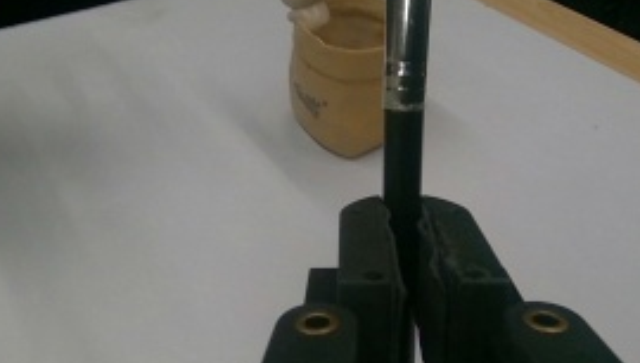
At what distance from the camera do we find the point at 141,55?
16.88 inches

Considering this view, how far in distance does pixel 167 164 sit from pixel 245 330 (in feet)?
0.440

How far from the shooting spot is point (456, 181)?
1.041ft

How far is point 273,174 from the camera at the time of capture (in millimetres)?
325

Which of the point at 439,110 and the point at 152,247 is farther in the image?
the point at 439,110

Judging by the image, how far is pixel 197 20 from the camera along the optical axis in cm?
47.3

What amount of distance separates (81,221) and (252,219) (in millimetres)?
96

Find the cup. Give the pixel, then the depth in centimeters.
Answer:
(349, 72), 29.1 centimeters

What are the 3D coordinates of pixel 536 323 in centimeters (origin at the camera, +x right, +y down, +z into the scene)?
(2.9, 1.9, 6.6)

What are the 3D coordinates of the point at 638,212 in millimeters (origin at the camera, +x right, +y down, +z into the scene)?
(192, 18, 295)

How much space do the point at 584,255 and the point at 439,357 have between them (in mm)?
237

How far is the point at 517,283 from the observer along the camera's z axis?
0.262 m

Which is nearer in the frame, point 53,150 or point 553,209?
point 553,209

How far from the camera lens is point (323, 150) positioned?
0.341 m

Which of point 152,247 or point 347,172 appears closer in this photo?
point 152,247

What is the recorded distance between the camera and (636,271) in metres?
0.264

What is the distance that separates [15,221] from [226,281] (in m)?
0.130

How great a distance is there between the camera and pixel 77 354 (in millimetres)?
239

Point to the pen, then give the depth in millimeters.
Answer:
[406, 41], 76 millimeters
